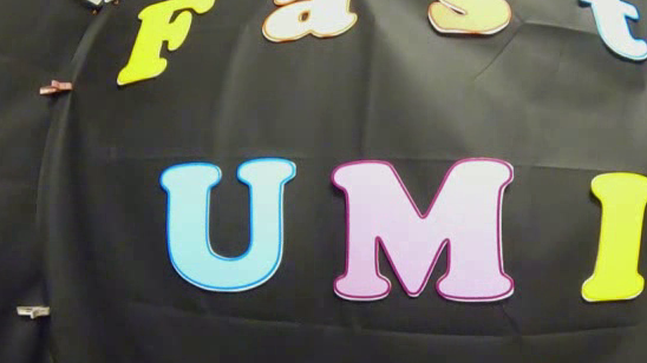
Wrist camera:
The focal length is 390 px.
(1) How long would a straight line from the booth wall at pixel <427, 107> to the spot at pixel <567, 79> be, in millimeters?
Solution: Around 231 mm.
(2) For this photo, is the spot at pixel <130, 100> or the spot at pixel <416, 179> closer to the camera?
Solution: The spot at pixel <416, 179>.
(3) What's the depth to the booth wall at pixel <427, 107>, in millimeters?
Solution: Its depth is about 543 mm.
